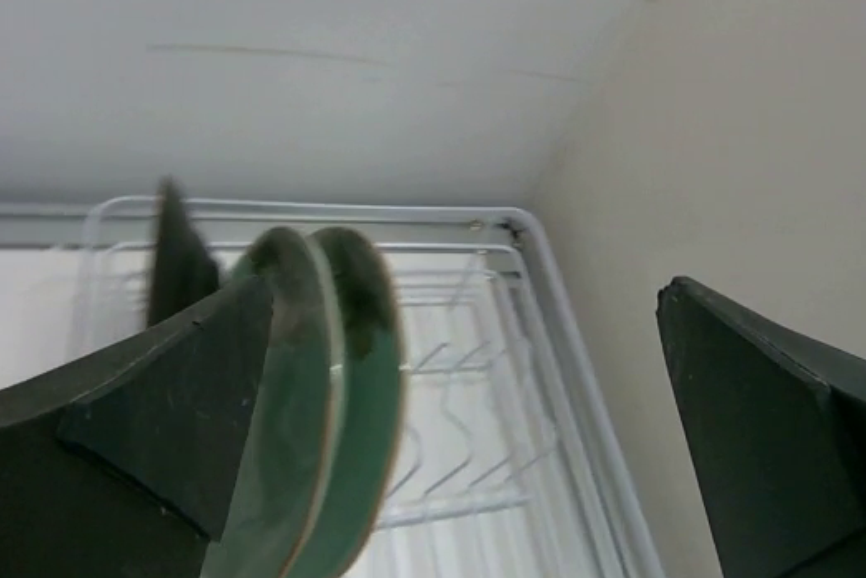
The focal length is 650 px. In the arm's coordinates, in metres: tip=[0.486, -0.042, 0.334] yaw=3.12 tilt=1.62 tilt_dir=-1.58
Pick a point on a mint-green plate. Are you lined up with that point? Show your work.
Mint-green plate: at (300, 411)
Going straight down, the gripper lands at: (329, 549)
Gap right in the image ≈ -0.024 m
Gap up in the image ≈ 0.053 m
Image right, in the arm's axes = (cos(yaw), sin(yaw)) = (cos(3.12), sin(3.12)) = (-1.000, 0.022)
Image up, in the arm's axes = (-sin(yaw), cos(yaw)) = (-0.022, -1.000)
Move = gap right × image right + gap up × image up = -0.024 × (-1.000, 0.022) + 0.053 × (-0.022, -1.000) = (0.023, -0.054) m
Target = tip + move = (0.486, -0.042) + (0.023, -0.054) = (0.509, -0.096) m
Length of the move = √(0.023² + (-0.054)²) = 0.059 m
Lined up (within 0.02 m)? 0.059 ≥ 0.02, so no
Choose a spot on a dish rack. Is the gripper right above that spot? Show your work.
Dish rack: at (509, 491)
Going straight down, the gripper lands at: (329, 549)
Gap right in the image ≈ 0.140 m
Gap up in the image ≈ 0.086 m
Image right, in the arm's axes = (cos(yaw), sin(yaw)) = (cos(3.12), sin(3.12)) = (-1.000, 0.022)
Image up, in the arm's axes = (-sin(yaw), cos(yaw)) = (-0.022, -1.000)
Move = gap right × image right + gap up × image up = 0.140 × (-1.000, 0.022) + 0.086 × (-0.022, -1.000) = (-0.142, -0.083) m
Target = tip + move = (0.486, -0.042) + (-0.142, -0.083) = (0.344, -0.125) m
Length of the move = √((-0.142)² + (-0.083)²) = 0.164 m
Lined up (within 0.02 m)? 0.164 ≥ 0.02, so no
